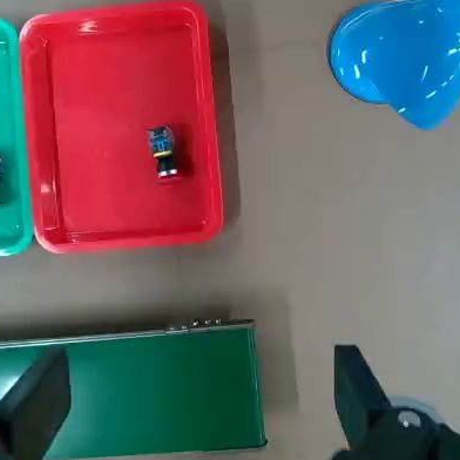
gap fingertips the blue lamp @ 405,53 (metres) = 0.268
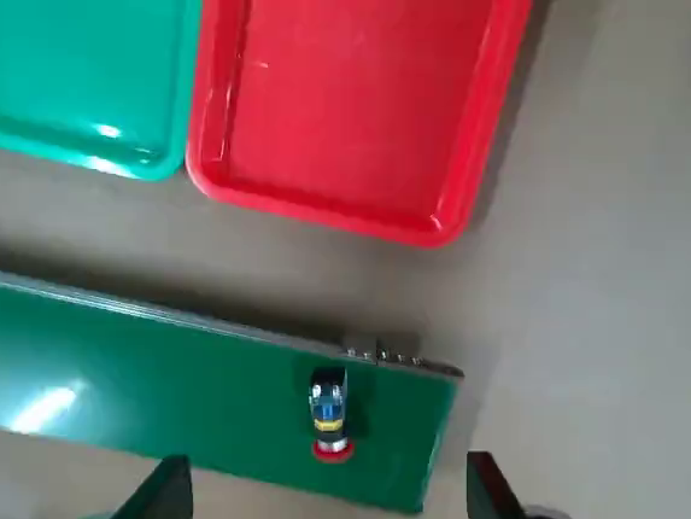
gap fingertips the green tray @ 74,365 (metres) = 0.392
